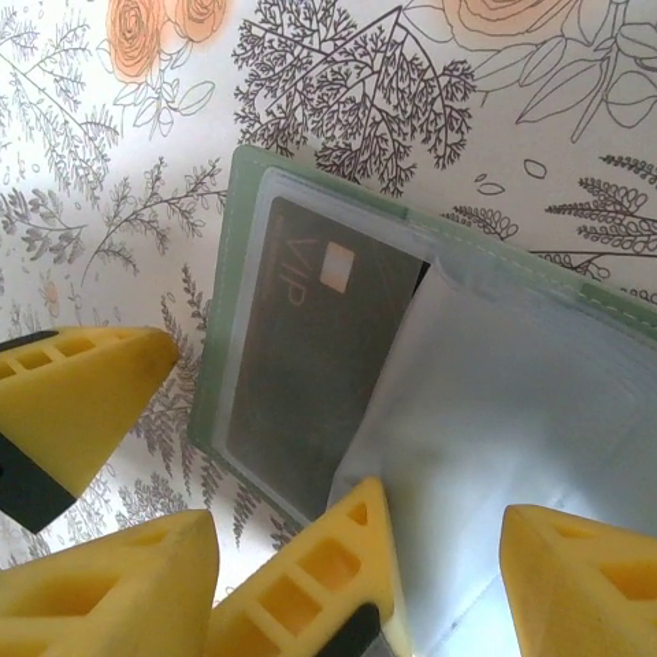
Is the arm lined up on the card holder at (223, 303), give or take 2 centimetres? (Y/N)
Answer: N
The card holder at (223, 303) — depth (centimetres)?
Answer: 16.9
